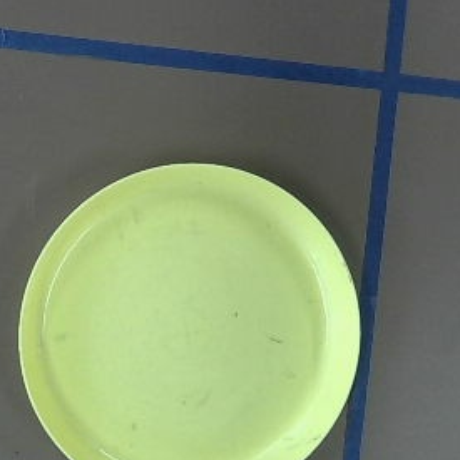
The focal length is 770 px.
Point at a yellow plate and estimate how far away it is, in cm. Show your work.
Location: (191, 322)
Edge pixels: (68, 456), (310, 213)
Size in the image = sqrt((310 - 68)^2 + (456 - 213)^2) = 343 px
Actual size: about 18.5 cm
Distance = focal length * actual size / size in the image = 770 * 18.5 / 343 = 41.5 cm
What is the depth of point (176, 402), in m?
0.432
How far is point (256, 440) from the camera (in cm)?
43.7
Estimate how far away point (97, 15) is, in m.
0.411
